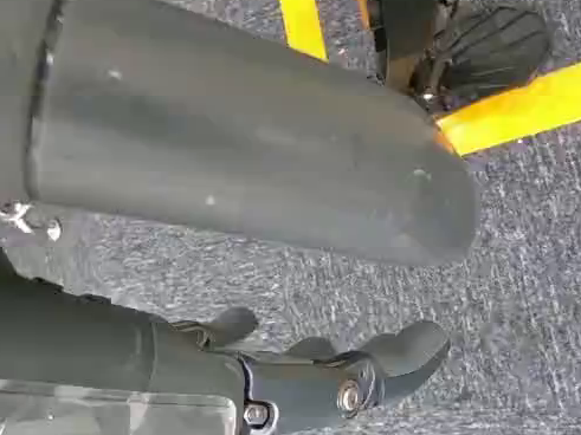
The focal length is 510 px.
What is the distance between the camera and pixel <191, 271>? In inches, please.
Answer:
The depth is 34.1 inches.
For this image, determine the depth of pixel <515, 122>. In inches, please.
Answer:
About 21.8 inches.
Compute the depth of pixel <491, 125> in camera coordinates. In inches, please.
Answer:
22.4 inches.
